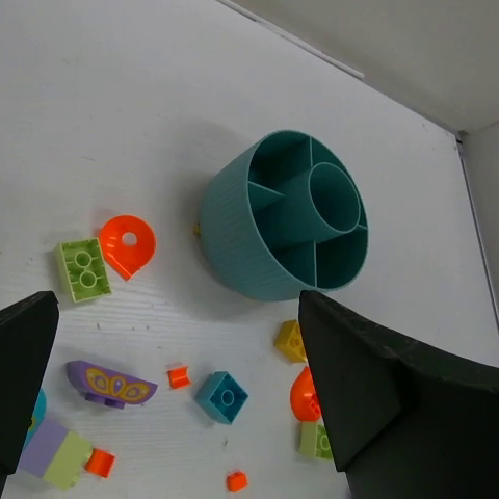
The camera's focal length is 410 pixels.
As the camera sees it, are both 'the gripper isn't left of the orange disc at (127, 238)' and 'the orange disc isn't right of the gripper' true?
Yes
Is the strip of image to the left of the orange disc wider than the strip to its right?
No
